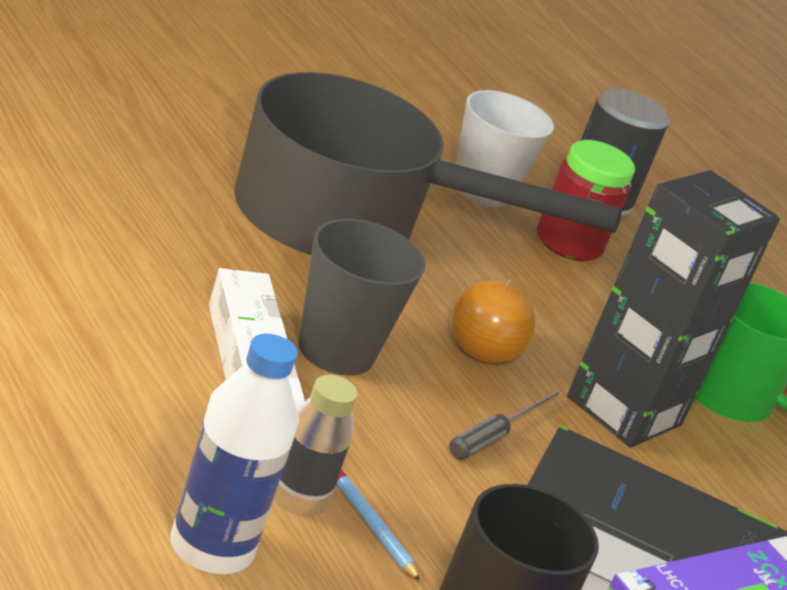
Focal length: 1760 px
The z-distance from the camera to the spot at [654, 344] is 1.38 metres.
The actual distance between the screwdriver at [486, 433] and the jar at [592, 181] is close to 0.35 metres.
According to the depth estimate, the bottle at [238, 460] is 1.11 metres from the camera.
